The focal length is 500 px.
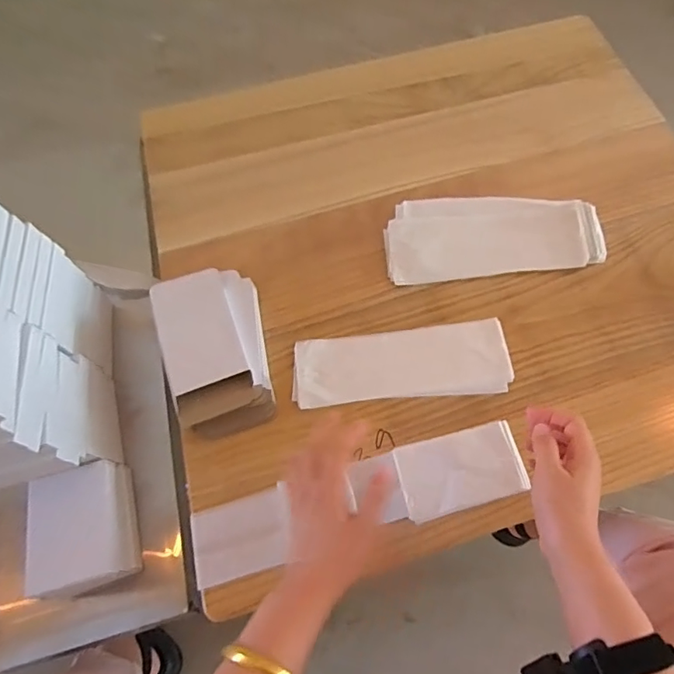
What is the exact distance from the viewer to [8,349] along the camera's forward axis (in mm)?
522

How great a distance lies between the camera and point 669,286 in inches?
23.42

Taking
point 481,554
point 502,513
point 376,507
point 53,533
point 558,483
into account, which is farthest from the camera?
point 481,554

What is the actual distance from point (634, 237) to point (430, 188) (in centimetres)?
28.6

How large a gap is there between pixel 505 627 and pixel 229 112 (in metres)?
0.987

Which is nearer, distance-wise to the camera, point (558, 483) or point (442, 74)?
point (558, 483)

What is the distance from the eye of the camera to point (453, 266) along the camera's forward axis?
0.648 m

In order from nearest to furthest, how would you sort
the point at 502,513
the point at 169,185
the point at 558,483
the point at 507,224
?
the point at 558,483 < the point at 502,513 < the point at 507,224 < the point at 169,185

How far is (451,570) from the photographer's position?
929mm

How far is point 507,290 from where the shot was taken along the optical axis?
2.062 feet

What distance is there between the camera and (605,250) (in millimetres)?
629

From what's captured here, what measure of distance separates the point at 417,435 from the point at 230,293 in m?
0.287

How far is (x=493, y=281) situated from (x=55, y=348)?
1.674 ft

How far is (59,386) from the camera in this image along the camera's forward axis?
0.594 meters

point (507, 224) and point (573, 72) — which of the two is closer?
point (507, 224)

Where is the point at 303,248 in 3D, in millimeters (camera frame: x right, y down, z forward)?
(-38, -115, 705)

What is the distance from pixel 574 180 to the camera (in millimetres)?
699

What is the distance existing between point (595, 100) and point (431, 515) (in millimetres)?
674

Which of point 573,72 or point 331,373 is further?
point 573,72

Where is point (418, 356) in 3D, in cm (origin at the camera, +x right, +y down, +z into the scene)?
(10.4, 2.5, 60.3)

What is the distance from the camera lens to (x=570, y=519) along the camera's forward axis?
1.196ft

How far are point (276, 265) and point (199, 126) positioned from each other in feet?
0.836

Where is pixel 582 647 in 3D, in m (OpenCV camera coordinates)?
(0.174, 0.220, 0.317)
